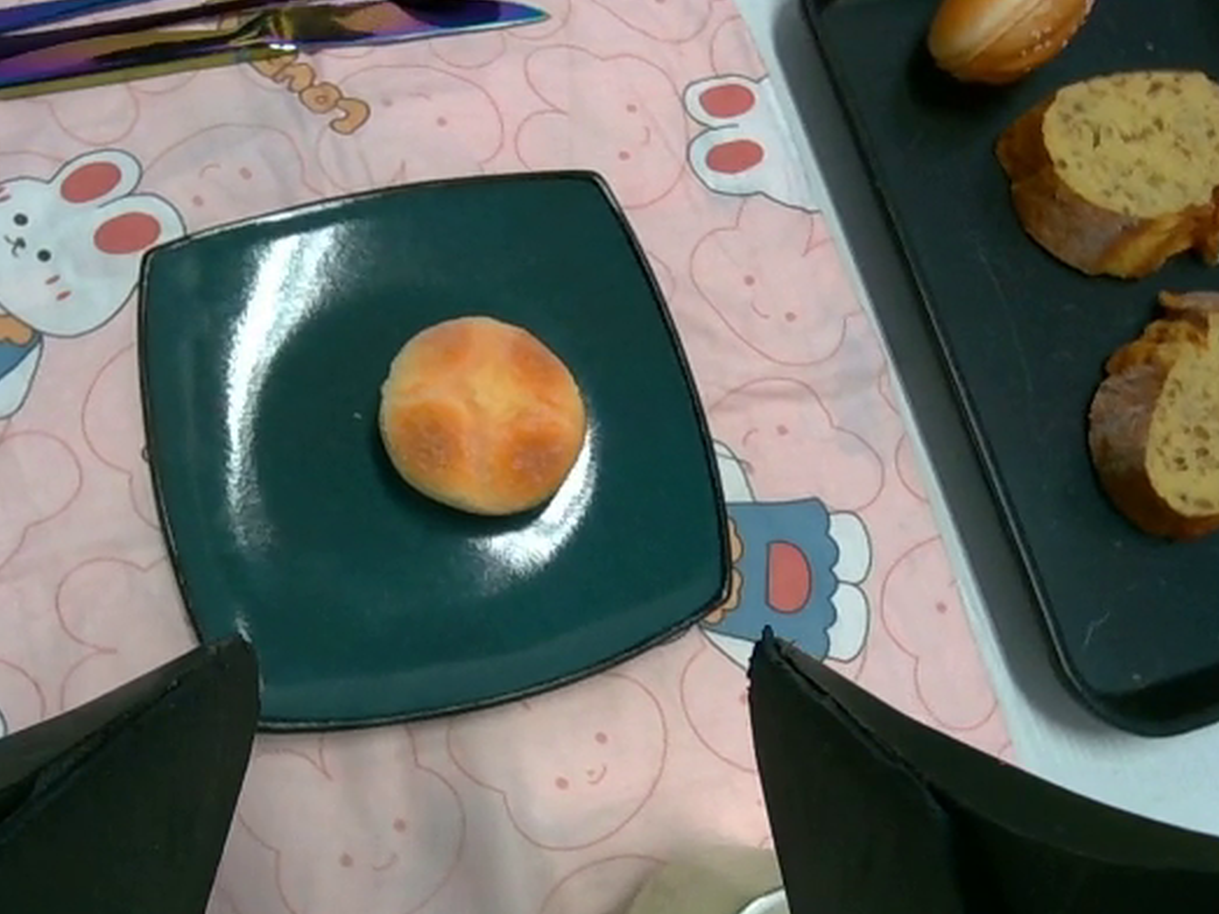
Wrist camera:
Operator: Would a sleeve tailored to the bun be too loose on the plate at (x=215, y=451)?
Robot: no
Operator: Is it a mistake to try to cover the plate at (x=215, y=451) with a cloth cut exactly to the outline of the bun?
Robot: yes
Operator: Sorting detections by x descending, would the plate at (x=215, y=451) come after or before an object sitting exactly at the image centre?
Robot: after
